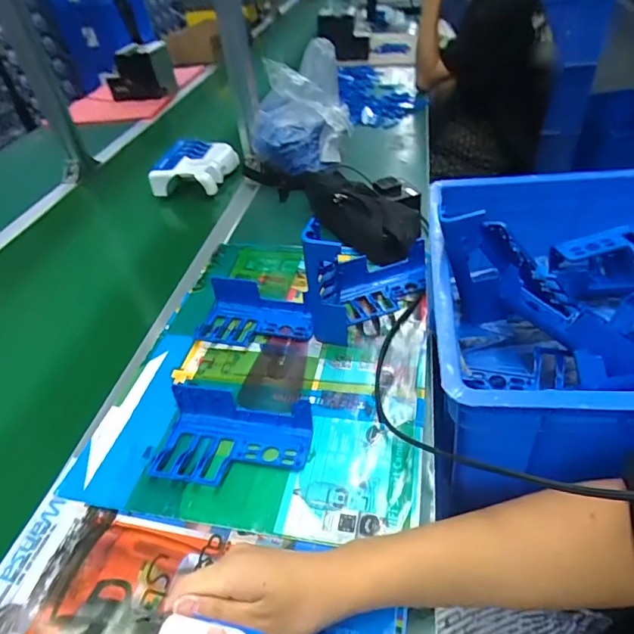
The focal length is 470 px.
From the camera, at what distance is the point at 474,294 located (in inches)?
24.78

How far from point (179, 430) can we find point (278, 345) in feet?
0.54

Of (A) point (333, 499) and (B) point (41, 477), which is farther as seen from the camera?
(B) point (41, 477)

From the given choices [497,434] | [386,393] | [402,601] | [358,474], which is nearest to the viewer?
[402,601]

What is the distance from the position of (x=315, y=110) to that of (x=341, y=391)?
1.995 ft

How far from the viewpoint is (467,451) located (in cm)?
43.9

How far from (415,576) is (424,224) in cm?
60.1

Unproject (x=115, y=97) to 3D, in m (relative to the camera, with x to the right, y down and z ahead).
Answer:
(-0.666, -0.723, 1.554)

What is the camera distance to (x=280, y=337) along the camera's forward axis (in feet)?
2.06

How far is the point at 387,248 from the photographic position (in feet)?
2.57

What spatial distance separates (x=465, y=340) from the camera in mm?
592

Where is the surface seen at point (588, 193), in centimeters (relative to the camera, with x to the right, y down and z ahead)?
(38.4, -17.5, 66.7)

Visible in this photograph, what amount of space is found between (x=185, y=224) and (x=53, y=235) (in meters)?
0.41

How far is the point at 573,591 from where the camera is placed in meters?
0.35

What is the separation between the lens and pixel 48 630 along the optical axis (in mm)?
385

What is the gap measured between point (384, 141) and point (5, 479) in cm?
139.5

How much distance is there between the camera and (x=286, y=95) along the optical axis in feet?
3.00

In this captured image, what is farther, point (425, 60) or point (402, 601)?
point (425, 60)

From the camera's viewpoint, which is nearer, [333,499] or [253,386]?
[333,499]

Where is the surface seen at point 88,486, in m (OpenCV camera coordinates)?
(-0.233, 0.173, 0.481)

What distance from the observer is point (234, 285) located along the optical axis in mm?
662

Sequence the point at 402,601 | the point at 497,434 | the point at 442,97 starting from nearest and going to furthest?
the point at 402,601
the point at 497,434
the point at 442,97

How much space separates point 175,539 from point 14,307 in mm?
1110
